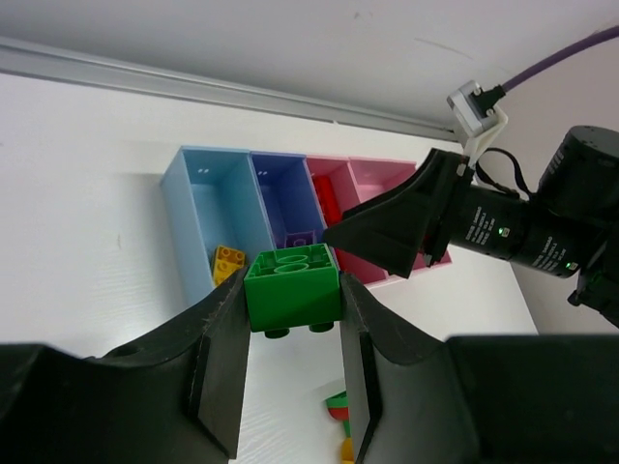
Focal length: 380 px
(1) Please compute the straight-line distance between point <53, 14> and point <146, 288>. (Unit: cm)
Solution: 28.9 cm
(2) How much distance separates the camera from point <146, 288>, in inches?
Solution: 14.3 in
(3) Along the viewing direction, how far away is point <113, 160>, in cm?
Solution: 38.8 cm
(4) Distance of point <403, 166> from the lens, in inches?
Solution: 23.0 in
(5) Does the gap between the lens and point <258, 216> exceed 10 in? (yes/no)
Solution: yes
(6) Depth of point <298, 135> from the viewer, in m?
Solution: 0.566 m
